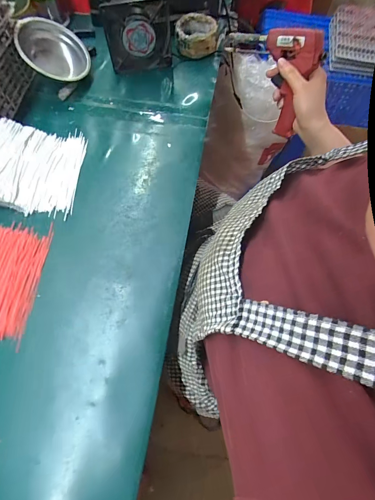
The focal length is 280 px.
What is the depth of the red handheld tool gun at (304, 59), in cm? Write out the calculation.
Opposite edges: (284, 27), (284, 138)
Physical span ≈ 18.1 cm
Span in pixels = 138 - 27 = 111 px
Distance = focal length × physical span / span in pixels = 280 × 18.1 / 111 = 45.7 cm
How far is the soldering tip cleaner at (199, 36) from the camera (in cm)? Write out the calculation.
Opposite edges: (196, 13), (196, 59)
Physical span ≈ 10.1 cm
Span in pixels = 59 - 13 = 46 px
Distance = focal length × physical span / span in pixels = 280 × 10.1 / 46 = 61.5 cm
